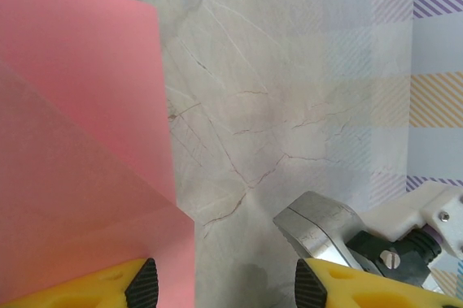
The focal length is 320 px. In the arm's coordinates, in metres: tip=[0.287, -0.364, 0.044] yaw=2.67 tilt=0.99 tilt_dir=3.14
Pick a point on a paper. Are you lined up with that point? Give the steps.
Paper: at (65, 121)
Where the gripper would land, going straight down: (169, 258)
Offset right in the image ≈ -0.033 m
Offset up in the image ≈ 0.045 m
Image right, in the arm's axes = (cos(yaw), sin(yaw)) = (cos(2.67), sin(2.67)) = (-0.891, 0.454)
Image up, in the arm's axes = (-sin(yaw), cos(yaw)) = (-0.454, -0.891)
Move = offset right · image right + offset up · image up = -0.033 · (-0.891, 0.454) + 0.045 · (-0.454, -0.891) = (0.009, -0.055) m
Goal = tip + move = (0.287, -0.364) + (0.009, -0.055) = (0.296, -0.419) m
Length of the move = √(0.009² + (-0.055)²) = 0.056 m
Lined up (within 0.02 m)? 0.056 ≥ 0.02, so no
